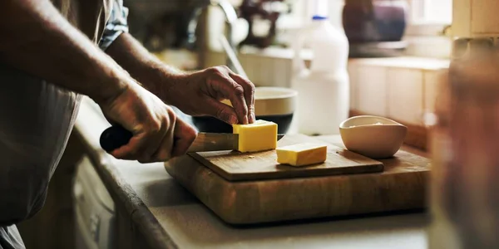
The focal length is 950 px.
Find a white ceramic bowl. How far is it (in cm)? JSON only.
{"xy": [373, 136], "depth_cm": 144.1}
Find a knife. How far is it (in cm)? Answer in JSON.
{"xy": [198, 144], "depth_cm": 143.7}
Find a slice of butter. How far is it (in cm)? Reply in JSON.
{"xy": [302, 154], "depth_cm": 133.3}
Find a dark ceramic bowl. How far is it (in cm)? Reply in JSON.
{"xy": [264, 110], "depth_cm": 175.2}
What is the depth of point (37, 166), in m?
1.425
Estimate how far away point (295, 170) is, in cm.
131.7
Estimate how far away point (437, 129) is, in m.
1.017
